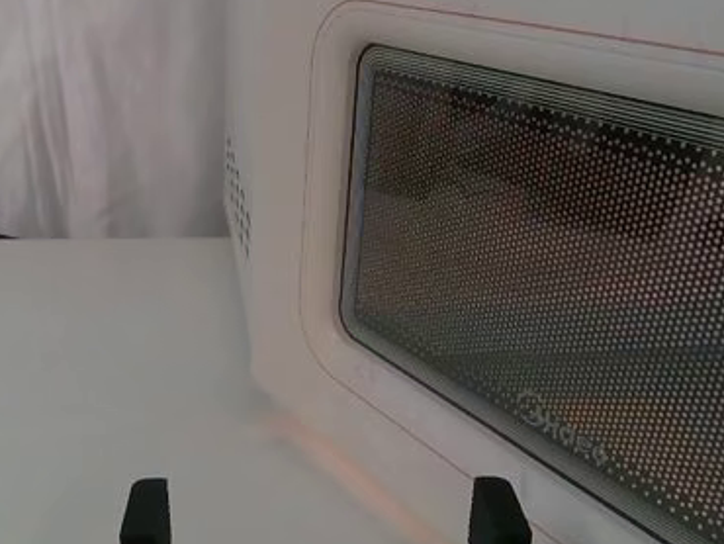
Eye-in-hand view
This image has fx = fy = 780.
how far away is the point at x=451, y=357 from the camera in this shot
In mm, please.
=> 296 millimeters.
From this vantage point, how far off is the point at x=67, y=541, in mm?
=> 312 millimeters.
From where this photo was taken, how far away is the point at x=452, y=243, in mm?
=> 283 millimeters.
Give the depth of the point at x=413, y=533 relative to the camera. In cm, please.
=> 33.6 centimeters.
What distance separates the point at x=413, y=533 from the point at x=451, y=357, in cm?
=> 8.9 centimeters.
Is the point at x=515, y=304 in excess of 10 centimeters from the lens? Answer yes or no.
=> Yes.
